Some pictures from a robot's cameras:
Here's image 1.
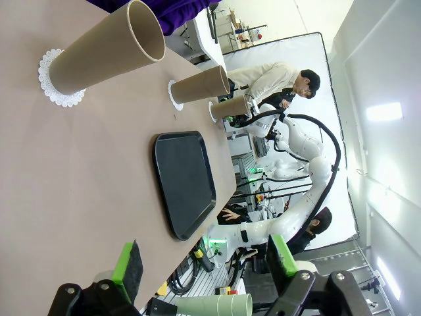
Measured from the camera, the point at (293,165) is 262.7 centimetres away.
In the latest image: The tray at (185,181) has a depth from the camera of 64.7 centimetres.
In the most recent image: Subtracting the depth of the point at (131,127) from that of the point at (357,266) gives 287.6 centimetres.
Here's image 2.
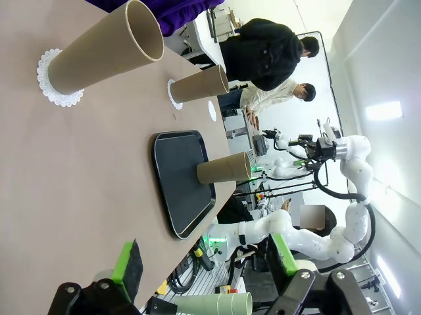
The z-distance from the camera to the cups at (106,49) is 23.0 centimetres.
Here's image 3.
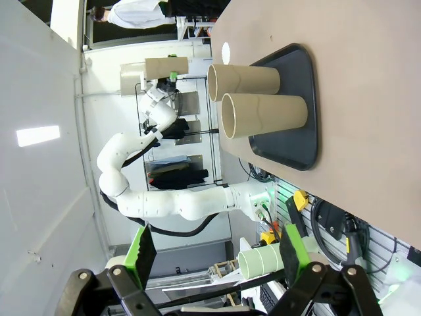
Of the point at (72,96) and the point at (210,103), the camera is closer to the point at (72,96).
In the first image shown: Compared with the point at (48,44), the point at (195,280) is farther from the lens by 61.1 centimetres.
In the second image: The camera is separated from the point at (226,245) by 105.7 centimetres.
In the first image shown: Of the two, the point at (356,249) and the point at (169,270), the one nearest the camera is the point at (169,270).
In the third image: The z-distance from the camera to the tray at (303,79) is 42.9 centimetres.
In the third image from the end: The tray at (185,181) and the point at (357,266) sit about 421.1 centimetres from each other.
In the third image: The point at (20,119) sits 193.3 centimetres from the camera.
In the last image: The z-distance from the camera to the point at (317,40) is 36.5 centimetres.
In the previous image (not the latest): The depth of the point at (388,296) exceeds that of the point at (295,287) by 228.2 centimetres.
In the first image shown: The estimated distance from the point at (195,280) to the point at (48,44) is 91.5 centimetres.
